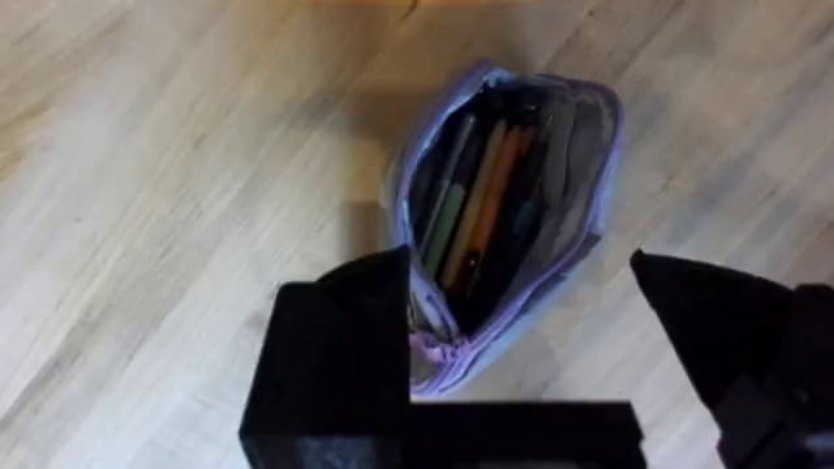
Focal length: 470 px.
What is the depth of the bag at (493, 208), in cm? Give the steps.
Real span: about 18.8 cm
Edge pixels: (456, 387), (521, 76)
Span in the image = sqrt((521 - 456)^2 + (387 - 76)^2) = 318 px
Depth = focal length * real span / span in the image = 470 * 18.8 / 318 = 27.8 cm
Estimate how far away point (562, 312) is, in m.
0.35
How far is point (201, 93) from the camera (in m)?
0.32
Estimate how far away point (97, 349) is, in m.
0.34
